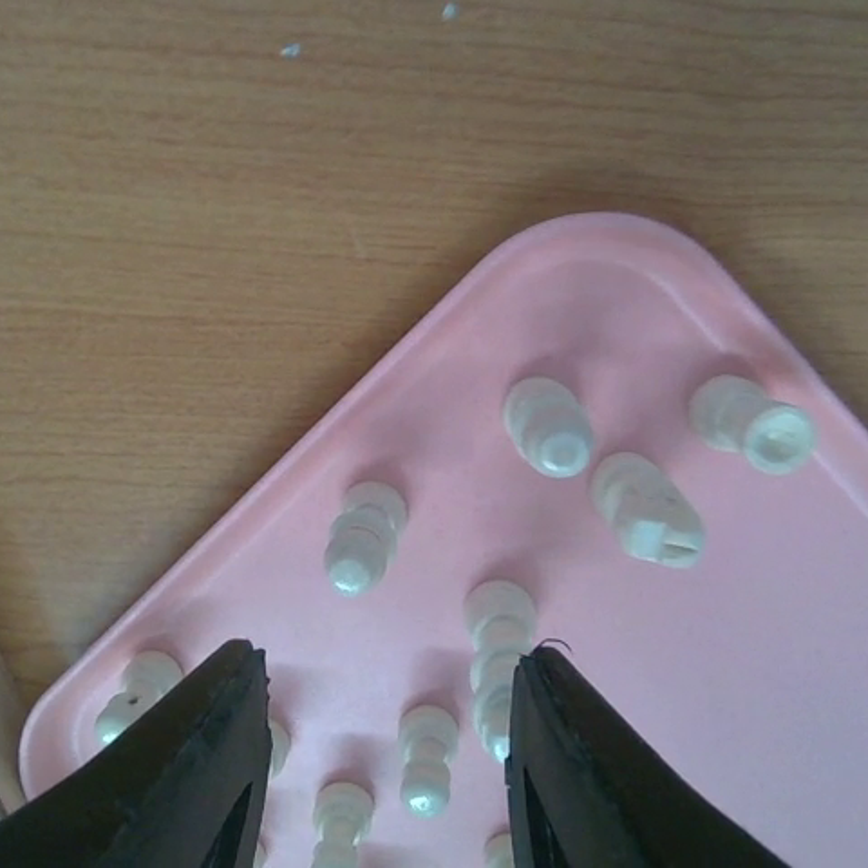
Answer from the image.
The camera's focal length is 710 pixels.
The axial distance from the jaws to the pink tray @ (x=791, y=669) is 6.2 cm.
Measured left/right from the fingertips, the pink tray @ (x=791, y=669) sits 9.8 cm to the right.
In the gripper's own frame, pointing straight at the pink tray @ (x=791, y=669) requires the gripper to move down.
